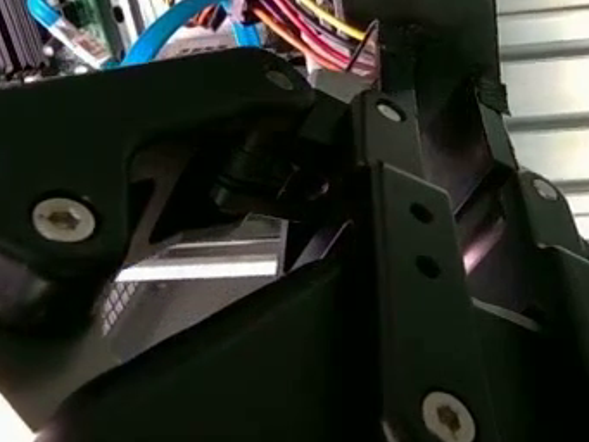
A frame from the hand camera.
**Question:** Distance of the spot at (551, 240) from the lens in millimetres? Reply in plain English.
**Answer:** The scene depth at the spot at (551, 240) is 108 mm.

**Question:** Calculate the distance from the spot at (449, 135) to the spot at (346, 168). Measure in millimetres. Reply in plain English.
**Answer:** Taking depth into account, the spot at (449, 135) and the spot at (346, 168) are 44 mm apart.

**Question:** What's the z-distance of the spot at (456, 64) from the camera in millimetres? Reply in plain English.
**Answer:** The range from the camera to the spot at (456, 64) is 159 mm.

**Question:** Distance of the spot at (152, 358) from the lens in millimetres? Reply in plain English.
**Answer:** Looking through the camera, the spot at (152, 358) is about 70 mm away.

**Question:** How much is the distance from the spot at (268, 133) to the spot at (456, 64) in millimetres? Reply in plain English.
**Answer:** The estimated distance from the spot at (456, 64) to the spot at (268, 133) is 71 mm.

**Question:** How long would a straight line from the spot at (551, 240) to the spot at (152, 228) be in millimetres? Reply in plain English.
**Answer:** The segment joining the spot at (551, 240) and the spot at (152, 228) has a length of 62 mm.

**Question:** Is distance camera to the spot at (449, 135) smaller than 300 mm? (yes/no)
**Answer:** Yes.

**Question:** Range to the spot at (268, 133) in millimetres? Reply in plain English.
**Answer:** In this image, the depth of the spot at (268, 133) is roughly 108 mm.

